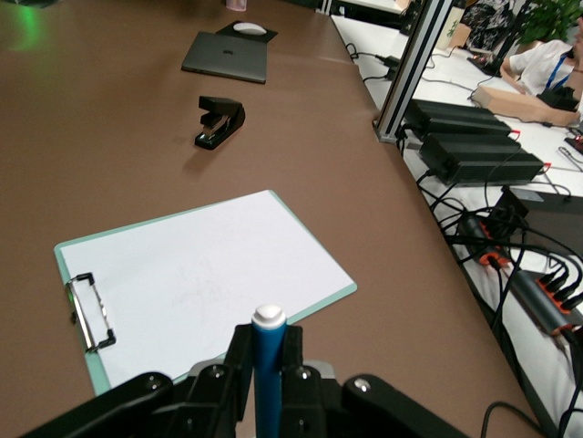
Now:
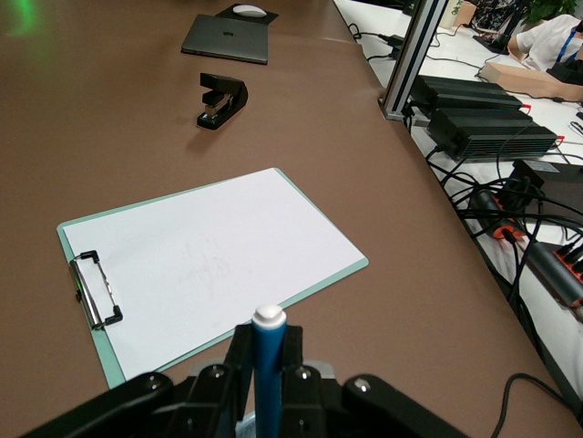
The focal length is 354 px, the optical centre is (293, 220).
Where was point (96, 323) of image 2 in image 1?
[89, 346]
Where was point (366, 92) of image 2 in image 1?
[361, 114]
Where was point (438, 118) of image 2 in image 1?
[430, 143]
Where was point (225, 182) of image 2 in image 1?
[220, 204]
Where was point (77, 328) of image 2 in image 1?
[72, 351]
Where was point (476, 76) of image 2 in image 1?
[469, 98]
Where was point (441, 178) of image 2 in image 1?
[431, 202]
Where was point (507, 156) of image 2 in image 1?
[495, 182]
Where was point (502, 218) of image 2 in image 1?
[488, 245]
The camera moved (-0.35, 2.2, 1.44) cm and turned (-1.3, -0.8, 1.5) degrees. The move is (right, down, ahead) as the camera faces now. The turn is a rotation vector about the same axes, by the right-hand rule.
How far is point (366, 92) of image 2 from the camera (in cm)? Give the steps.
In image 1: (361, 114)
Lens distortion: small
Corrected for the turn = (361, 114) rotated by (1.3, 0.8, -1.5) degrees = (364, 103)
Disparity in y = 103 − 92 = 11 px
Pixels from centre = 103 − 220 = -117 px
Depth = (focal length × move down − pixels from centre × move ahead) / disparity = (354 × 2.2 − (-117) × 1.44) / 11 = (778.8 − (-168.48)) / 11 = 947.28 / 11 = 86.1 cm
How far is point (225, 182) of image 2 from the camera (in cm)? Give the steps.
In image 1: (220, 204)
Lens distortion: small
Corrected for the turn = (220, 204) rotated by (1.3, 0.8, -1.5) degrees = (225, 198)
Disparity in y = 198 − 182 = 16 px
Pixels from centre = 198 − 220 = -22 px
Depth = (focal length × move down − pixels from centre × move ahead) / disparity = (354 × 2.2 − (-22) × 1.44) / 16 = (778.8 − (-31.68)) / 16 = 810.48 / 16 = 50.7 cm
